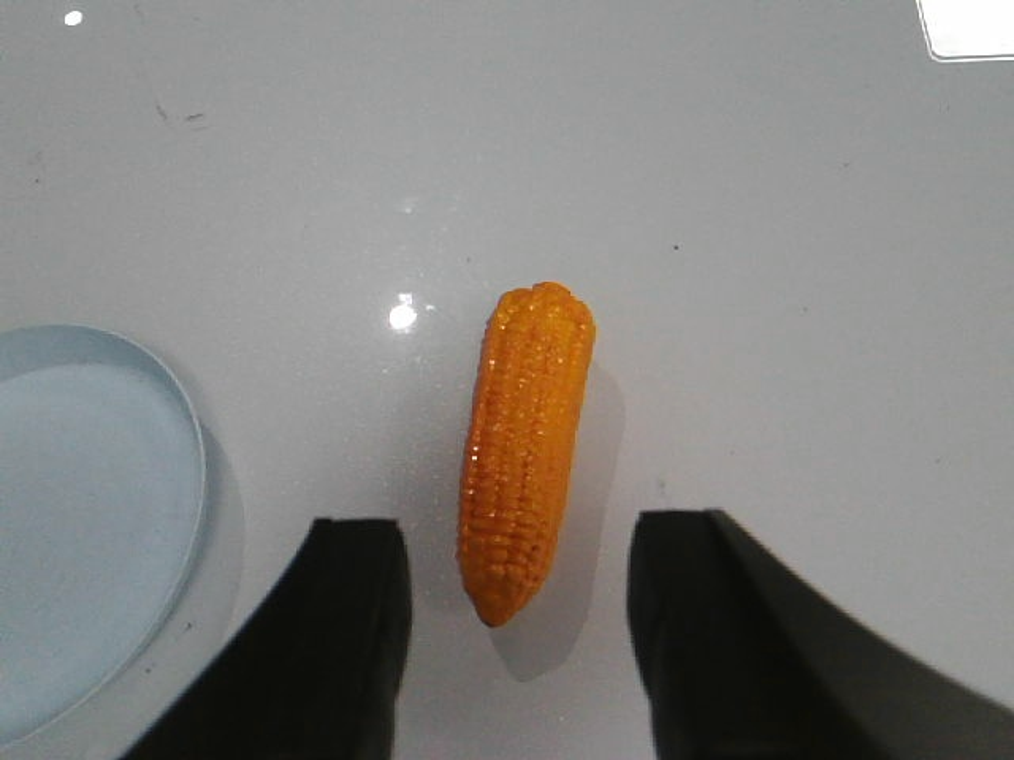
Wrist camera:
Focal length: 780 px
To tow the plate at <100, 431> further from the centre of the photo, which side of it should the rope be tied to, left or right? Left
Would taping a card over the left half of the image leave the plate at <100, 431> mostly uncovered? No
